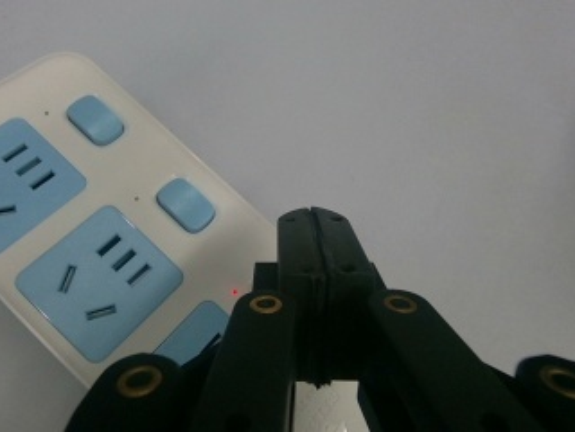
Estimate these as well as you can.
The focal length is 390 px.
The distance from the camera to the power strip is twelve centimetres.
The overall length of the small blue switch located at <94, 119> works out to two centimetres.
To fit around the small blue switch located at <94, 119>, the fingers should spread one centimetre.
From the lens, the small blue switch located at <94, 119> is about thirteen centimetres away.
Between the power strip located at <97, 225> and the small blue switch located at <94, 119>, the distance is four centimetres.
